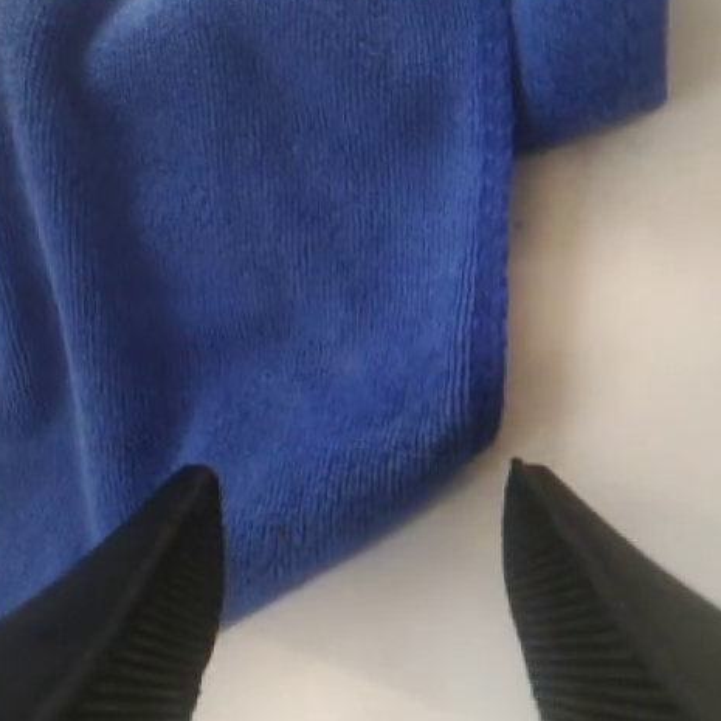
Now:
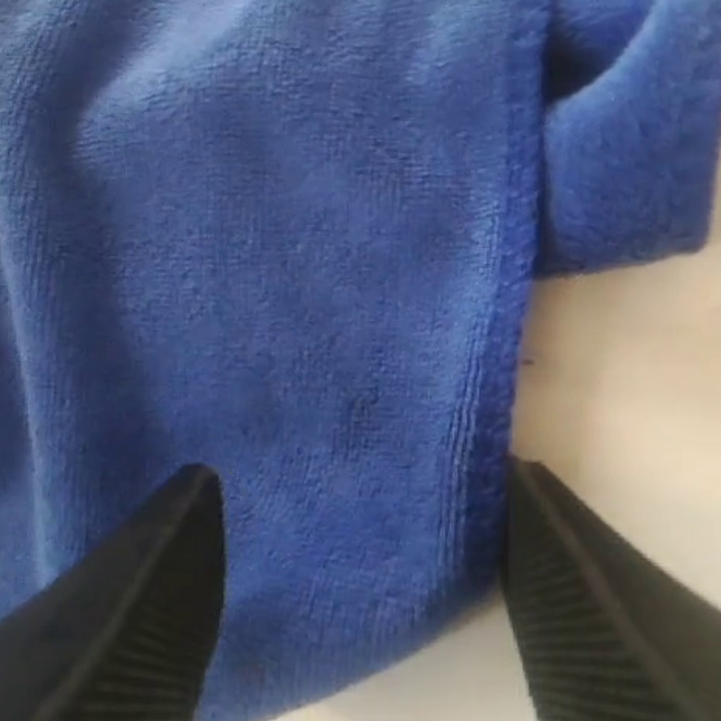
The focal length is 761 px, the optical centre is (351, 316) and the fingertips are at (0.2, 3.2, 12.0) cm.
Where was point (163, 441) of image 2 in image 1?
[187, 348]
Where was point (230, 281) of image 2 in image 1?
[235, 187]
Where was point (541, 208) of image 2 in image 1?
[514, 79]
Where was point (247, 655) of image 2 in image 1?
[274, 521]
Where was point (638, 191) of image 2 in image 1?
[598, 46]
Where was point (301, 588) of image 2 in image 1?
[318, 456]
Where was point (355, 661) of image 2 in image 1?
[373, 512]
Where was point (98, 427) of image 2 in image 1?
[127, 340]
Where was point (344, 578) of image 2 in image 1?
[356, 441]
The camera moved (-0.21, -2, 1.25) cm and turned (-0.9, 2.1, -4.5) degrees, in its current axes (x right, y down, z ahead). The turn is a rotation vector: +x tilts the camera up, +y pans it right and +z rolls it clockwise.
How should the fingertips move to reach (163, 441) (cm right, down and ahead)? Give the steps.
Same point in image 1: (187, 348)
Lens distortion: small
Without the rotation = (187, 348) rotated by (0.9, -2.1, 4.5) degrees = (156, 322)
Parallax in y = 322 - 441 = -119 px
Pixels from centre = 322 - 316 = 6 px
Depth = (focal length · move down - pixels from centre · move ahead) / parallax = (761 · (-2) - 6 · 1.25) / (-119) = (-1522 - 7.5) / (-119) = -1529.5 / (-119) = 12.9 cm
Right of the camera = (x - centre x) · depth / focal length = (163 - 351) · 12.9 / 761 = -3.2 cm
Down from the camera = (y - centre y) · depth / focal length = (441 - 316) · 12.9 / 761 = 2.1 cm
Offset = (right, down, depth) - fingertips = (-3.2, 2.1, 12.9) - (0.2, 3.2, 12.0) = (-3.4, -1.1, 0.9) cm
Between the fingers? maybe
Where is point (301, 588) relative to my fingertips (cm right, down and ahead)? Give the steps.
Same point in image 1: (318, 456)
Lens distortion: small
Without the rotation = (318, 456) rotated by (0.9, -2.1, 4.5) degrees = (280, 440)
Parallax in y = 440 - 588 = -148 px
Pixels from centre = 440 - 316 = 124 px
Depth = (focal length · move down - pixels from centre · move ahead) / parallax = (761 · (-2) - 124 · 1.25) / (-148) = (-1522 - 155) / (-148) = -1677 / (-148) = 11.3 cm
Right of the camera = (x - centre x) · depth / focal length = (301 - 351) · 11.3 / 761 = -0.7 cm
Down from the camera = (y - centre y) · depth / focal length = (588 - 316) · 11.3 / 761 = 4.0 cm
Offset = (right, down, depth) - fingertips = (-0.7, 4.0, 11.3) - (0.2, 3.2, 12.0) = (-0.9, 0.8, -0.7) cm
Between the fingers? yes
